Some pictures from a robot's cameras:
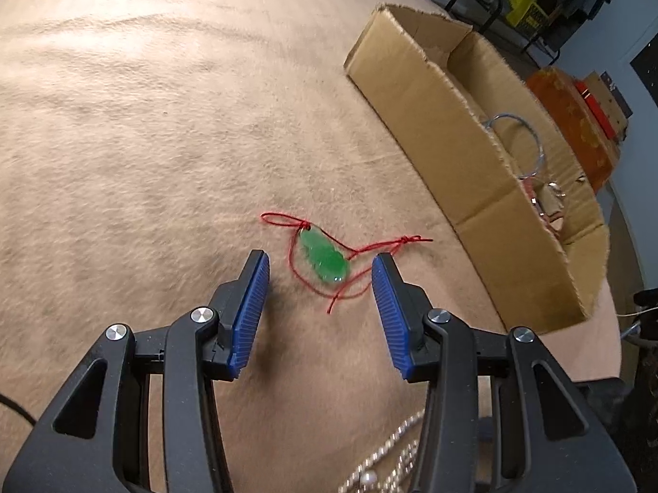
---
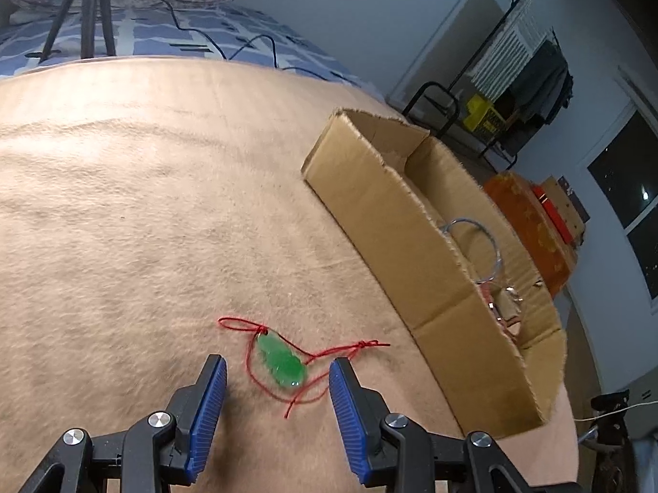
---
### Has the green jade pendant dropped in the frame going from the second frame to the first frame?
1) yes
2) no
2

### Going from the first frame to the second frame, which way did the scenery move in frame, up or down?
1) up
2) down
2

